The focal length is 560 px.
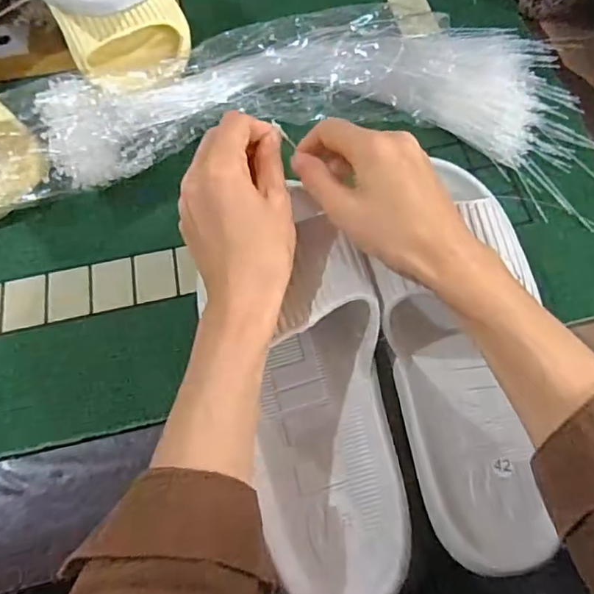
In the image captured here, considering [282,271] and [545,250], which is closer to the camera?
[282,271]

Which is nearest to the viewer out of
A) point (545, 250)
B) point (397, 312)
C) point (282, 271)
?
point (282, 271)

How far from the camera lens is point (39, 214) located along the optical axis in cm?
44.8

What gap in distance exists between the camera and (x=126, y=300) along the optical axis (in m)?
0.42

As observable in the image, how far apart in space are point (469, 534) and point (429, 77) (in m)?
0.33

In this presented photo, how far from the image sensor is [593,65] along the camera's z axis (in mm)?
485

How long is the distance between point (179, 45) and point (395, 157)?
0.922 ft

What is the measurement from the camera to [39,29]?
529 millimetres

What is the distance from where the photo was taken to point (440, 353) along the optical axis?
375 millimetres

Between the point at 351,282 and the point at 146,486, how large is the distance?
5.99 inches

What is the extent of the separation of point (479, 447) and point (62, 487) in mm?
257

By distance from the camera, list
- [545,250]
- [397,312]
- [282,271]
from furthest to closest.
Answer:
[545,250], [397,312], [282,271]

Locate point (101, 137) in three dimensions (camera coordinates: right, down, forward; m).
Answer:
(-0.142, -0.119, 0.411)

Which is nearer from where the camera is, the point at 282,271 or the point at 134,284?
the point at 282,271

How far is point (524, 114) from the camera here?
0.43m

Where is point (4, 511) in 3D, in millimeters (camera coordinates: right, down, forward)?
(-175, 125, 378)

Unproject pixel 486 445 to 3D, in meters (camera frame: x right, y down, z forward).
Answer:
(0.117, 0.089, 0.355)

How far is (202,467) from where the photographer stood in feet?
0.96

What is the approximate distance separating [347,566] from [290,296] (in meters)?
0.15

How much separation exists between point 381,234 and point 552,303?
0.593 ft

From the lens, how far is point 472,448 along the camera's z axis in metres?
0.35

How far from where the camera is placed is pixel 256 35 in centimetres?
45.7

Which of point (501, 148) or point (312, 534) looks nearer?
point (312, 534)
